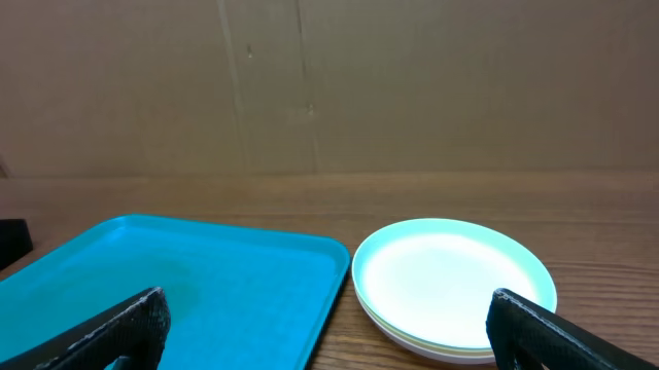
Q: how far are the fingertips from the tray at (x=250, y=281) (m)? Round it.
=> The gap from the gripper tips to the tray is around 0.31 metres.
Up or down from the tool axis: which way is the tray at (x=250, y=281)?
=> To aim directly at the tray at (x=250, y=281), the end effector must shift, in its own frame, down.
